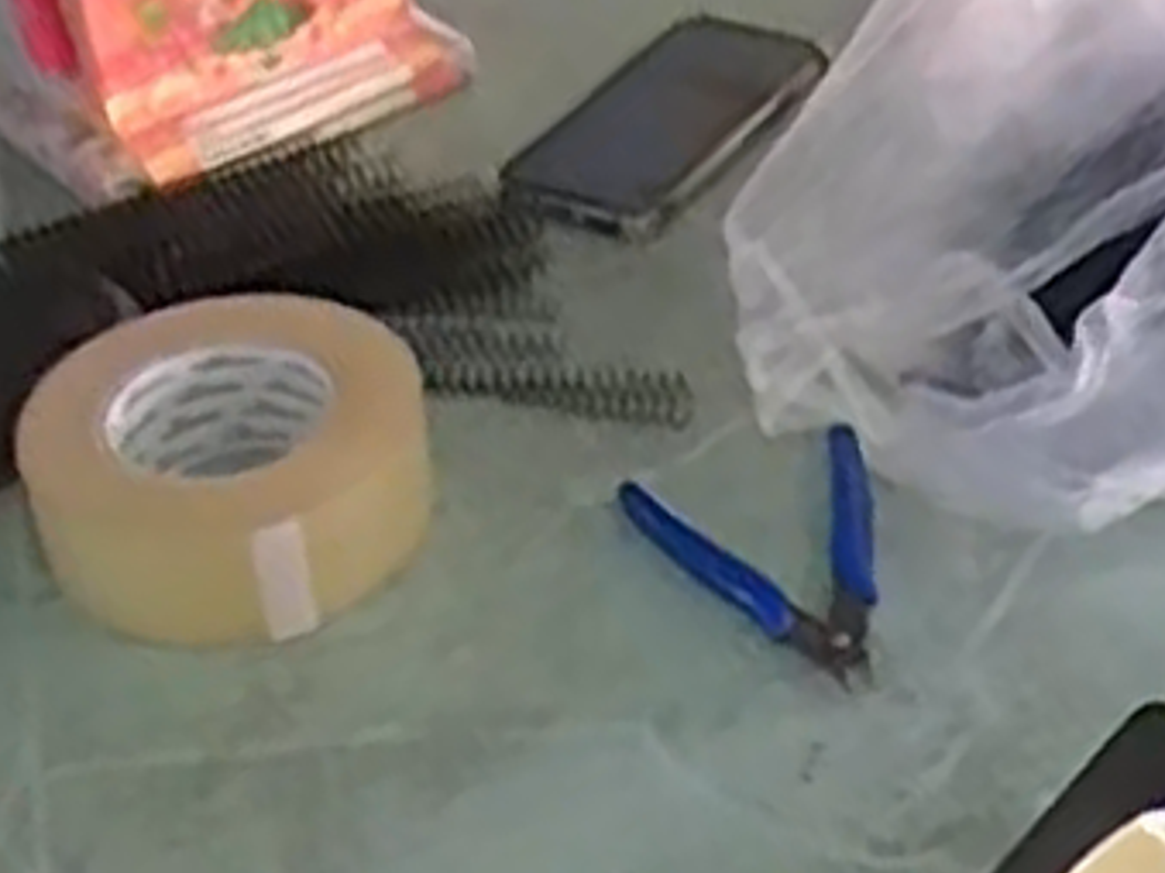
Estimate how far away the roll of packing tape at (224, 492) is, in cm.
70.0
